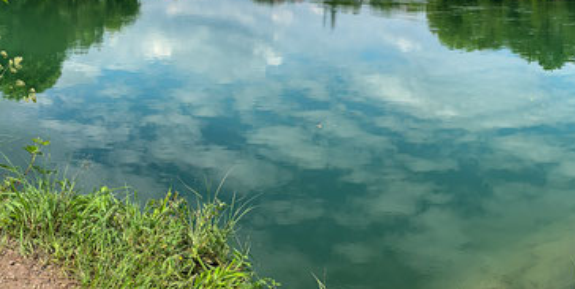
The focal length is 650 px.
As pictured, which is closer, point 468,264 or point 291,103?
point 468,264

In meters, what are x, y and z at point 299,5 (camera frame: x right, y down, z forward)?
(0.87, -10.19, 47.28)

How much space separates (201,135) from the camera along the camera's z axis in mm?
10459

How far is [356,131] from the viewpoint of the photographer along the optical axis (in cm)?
1108

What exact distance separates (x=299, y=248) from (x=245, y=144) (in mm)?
3682

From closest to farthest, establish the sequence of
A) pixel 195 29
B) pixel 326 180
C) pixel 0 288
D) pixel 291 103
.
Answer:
pixel 0 288 < pixel 326 180 < pixel 291 103 < pixel 195 29

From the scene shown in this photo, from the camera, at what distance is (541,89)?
1561 centimetres

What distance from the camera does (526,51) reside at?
22761 millimetres

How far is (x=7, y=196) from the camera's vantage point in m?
5.47

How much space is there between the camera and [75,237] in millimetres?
4640

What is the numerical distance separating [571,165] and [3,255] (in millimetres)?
7979

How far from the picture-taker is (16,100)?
12322mm

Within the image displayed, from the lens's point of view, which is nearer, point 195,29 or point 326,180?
point 326,180

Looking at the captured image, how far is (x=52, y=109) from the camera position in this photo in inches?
463

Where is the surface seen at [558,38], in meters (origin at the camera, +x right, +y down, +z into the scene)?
(11.21, -4.40, 26.83)

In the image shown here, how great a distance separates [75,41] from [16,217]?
18416 mm

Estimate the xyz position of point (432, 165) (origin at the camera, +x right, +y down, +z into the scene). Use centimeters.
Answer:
(207, 28, 941)

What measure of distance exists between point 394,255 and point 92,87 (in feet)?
31.0

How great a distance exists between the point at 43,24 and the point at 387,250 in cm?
2404

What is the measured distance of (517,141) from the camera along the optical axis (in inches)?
427

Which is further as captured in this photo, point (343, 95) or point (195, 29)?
point (195, 29)

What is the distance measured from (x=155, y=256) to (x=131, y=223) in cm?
38

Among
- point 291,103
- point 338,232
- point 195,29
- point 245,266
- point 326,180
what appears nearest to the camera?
point 245,266
